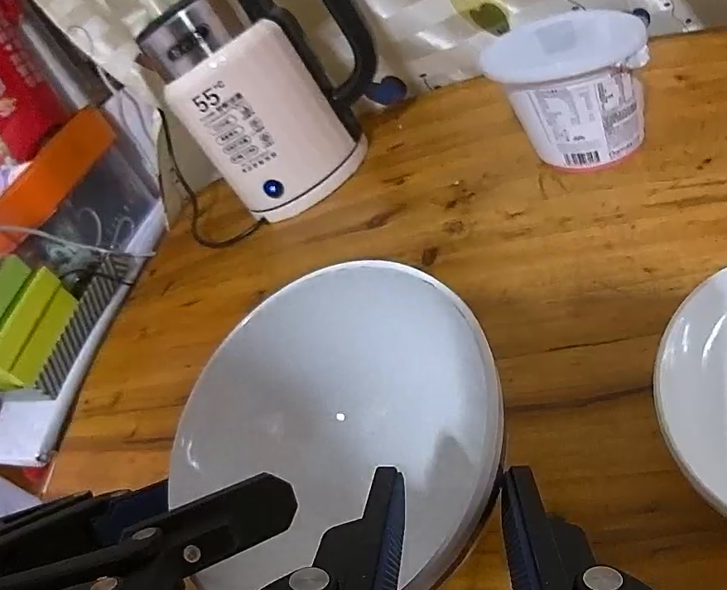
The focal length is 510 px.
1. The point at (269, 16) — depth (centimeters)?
41.0 cm
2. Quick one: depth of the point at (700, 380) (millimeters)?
147 mm
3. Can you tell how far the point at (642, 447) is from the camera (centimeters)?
18.9 cm
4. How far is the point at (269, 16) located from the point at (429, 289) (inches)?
15.2 in
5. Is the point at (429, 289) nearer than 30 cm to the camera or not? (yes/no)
yes
